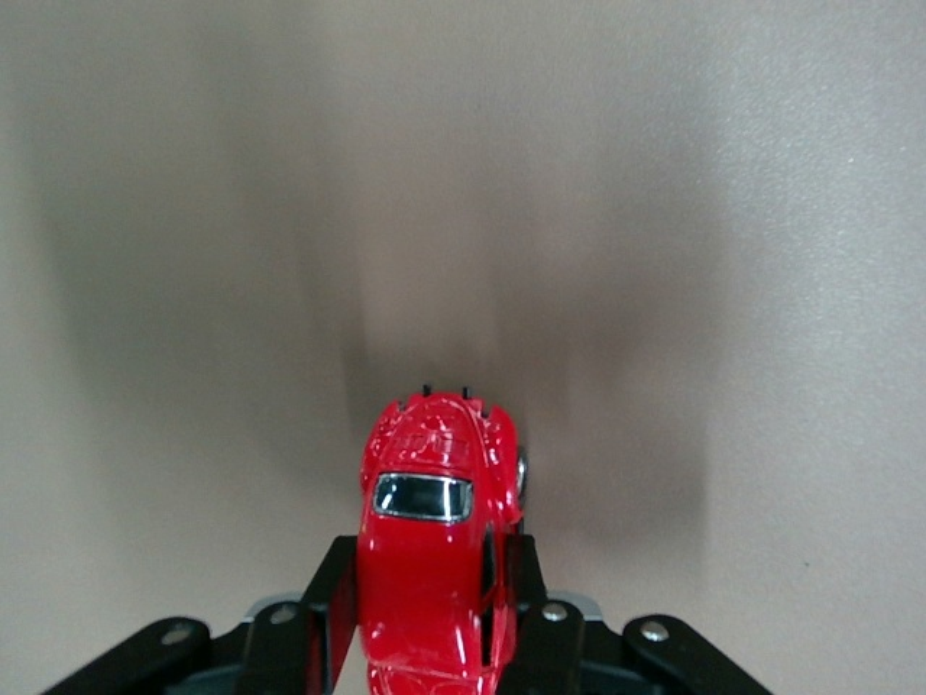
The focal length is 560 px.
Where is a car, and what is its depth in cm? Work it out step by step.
Position in the image: (444, 462)
Opposite edges: (357, 538), (504, 545)
Span in the image = √((504 − 357)² + (545 − 538)²) = 147 px
Real span ≈ 3.8 cm
Depth = focal length × real span / span in the image = 560 × 3.8 / 147 = 14.5 cm
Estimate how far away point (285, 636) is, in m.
0.109
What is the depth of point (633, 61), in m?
0.136
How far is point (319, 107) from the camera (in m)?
0.161
